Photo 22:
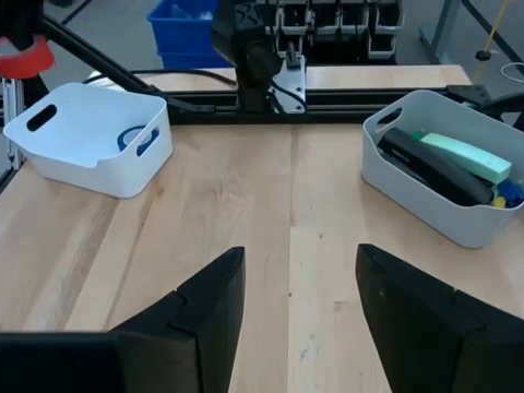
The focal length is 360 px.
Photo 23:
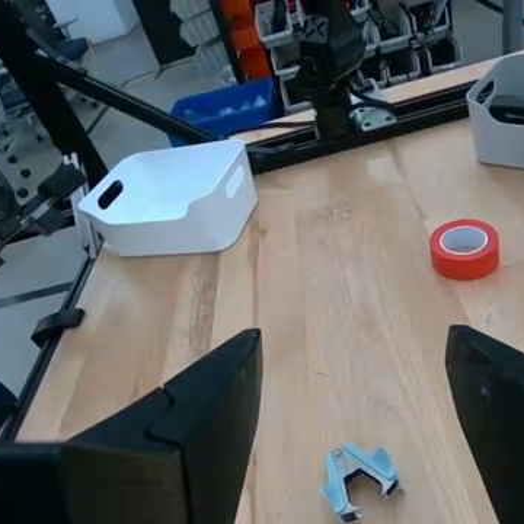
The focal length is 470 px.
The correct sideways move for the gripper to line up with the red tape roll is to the right.
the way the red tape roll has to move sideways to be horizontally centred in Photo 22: right.
